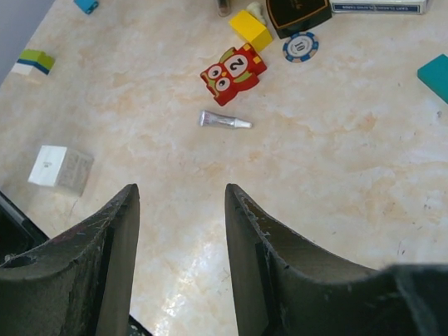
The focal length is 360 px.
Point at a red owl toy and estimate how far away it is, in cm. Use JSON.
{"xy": [229, 76], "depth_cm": 41.6}
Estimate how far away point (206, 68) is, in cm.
43.9
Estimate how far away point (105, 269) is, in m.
0.08
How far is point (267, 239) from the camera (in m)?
0.09
